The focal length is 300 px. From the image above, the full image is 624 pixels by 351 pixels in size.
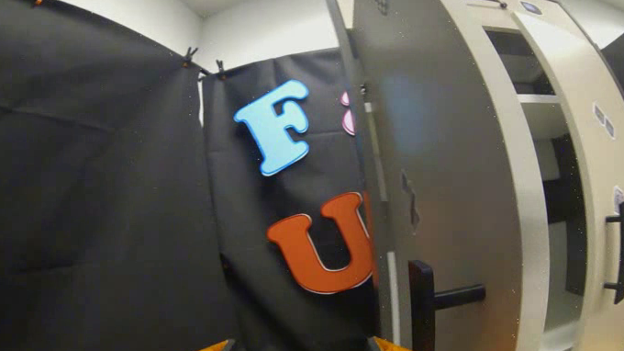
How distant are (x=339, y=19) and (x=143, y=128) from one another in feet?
1.88

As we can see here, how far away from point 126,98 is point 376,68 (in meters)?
0.62

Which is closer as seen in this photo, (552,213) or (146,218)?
(552,213)

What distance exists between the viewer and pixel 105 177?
0.55m

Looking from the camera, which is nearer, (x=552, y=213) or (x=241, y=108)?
(x=552, y=213)

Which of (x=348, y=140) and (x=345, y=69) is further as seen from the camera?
(x=348, y=140)

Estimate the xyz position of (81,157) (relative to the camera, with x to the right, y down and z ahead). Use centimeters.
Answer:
(-49.1, -6.5, 49.3)

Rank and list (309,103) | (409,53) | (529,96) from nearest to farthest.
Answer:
(409,53)
(529,96)
(309,103)

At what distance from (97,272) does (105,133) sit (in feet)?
1.16

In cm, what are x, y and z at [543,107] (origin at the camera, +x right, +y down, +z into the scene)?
(35.2, -13.6, 33.9)

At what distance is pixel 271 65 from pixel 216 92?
0.740 ft

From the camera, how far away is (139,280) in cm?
57.8

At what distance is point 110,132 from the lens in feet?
1.89

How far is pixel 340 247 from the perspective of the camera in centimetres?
91.4

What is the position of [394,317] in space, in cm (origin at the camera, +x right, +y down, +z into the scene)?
(10.4, 19.7, 32.1)

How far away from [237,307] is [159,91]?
0.83 meters

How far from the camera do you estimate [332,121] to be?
0.96 m

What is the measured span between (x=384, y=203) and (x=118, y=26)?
0.82 metres

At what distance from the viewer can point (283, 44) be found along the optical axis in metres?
1.31

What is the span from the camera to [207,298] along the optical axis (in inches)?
31.25

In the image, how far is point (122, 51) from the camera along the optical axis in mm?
596

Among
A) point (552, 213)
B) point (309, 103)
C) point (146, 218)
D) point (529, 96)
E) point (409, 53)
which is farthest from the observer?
point (309, 103)

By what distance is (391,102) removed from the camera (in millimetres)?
285
